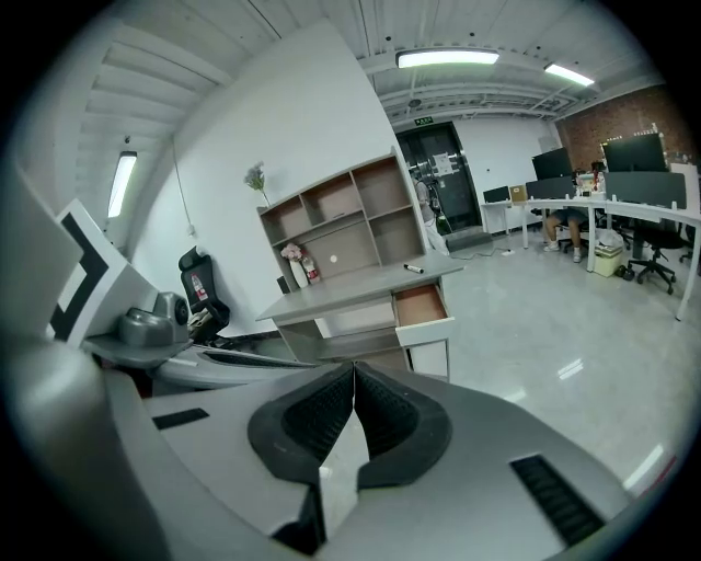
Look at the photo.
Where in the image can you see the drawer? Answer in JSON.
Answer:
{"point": [420, 307]}
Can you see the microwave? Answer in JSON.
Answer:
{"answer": false}
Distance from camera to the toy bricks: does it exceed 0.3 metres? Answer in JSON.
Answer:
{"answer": null}
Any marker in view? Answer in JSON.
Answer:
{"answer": true}
